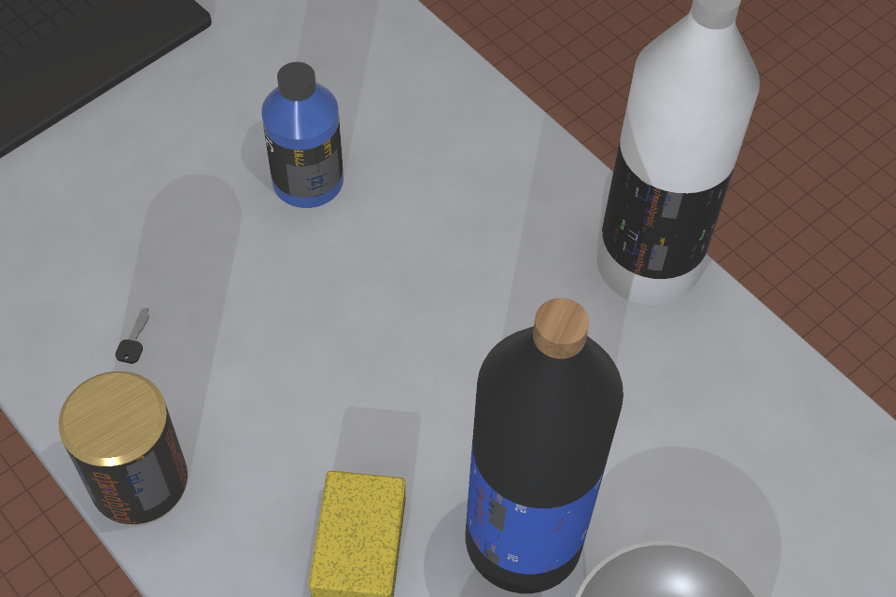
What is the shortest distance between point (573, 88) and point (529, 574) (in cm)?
148.3

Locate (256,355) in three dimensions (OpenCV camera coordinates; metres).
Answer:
(-0.155, 0.046, 1.078)

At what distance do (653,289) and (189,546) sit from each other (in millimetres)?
419

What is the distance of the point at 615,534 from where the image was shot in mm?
1002

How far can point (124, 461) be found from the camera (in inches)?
35.80

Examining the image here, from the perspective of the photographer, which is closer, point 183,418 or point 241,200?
point 183,418

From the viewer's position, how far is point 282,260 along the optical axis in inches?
44.40

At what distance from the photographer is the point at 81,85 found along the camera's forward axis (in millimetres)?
1211

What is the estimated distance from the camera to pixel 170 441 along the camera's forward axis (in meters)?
0.947

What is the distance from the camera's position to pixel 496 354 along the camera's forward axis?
797 millimetres

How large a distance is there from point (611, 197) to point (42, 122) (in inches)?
20.23

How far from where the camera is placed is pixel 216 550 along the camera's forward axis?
3.245ft

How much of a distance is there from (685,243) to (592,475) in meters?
0.276

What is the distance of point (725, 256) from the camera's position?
2.126 m

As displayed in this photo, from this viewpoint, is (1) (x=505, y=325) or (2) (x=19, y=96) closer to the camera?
(1) (x=505, y=325)

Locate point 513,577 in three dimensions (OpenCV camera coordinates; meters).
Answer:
(0.047, 0.199, 0.952)

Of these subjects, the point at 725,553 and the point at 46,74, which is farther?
the point at 46,74

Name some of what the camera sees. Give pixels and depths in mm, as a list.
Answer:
- bottle (302, 138): 1078 mm
